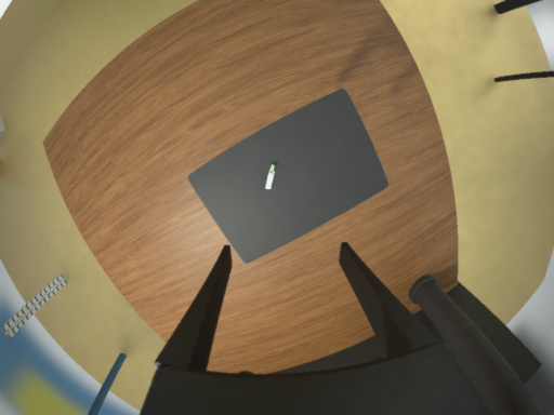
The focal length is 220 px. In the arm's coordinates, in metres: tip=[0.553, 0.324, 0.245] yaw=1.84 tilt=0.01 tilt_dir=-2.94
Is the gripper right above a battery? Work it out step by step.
Battery: pixel (271, 176)
Going straight down, the gripper lands at: (275, 182)
Gap right in the picture ≈ -0.008 m
Gap up in the picture ≈ 0.013 m
Picture right, in the arm's axes = (cos(yaw), sin(yaw)) = (cos(1.84), sin(1.84)) = (-0.266, 0.964)
Picture up, in the arm's axes = (-sin(yaw), cos(yaw)) = (-0.964, -0.266)
Move = gap right × picture right + gap up × picture up = -0.008 × (-0.266, 0.964) + 0.013 × (-0.964, -0.266) = (-0.010, -0.011) m
Goal = tip + move = (0.553, 0.324) + (-0.010, -0.011) = (0.543, 0.313) m
Distance to move = √((-0.010)² + (-0.011)²) = 0.015 m
Lined up (within 0.02 m)? 0.015 < 0.02, so yes
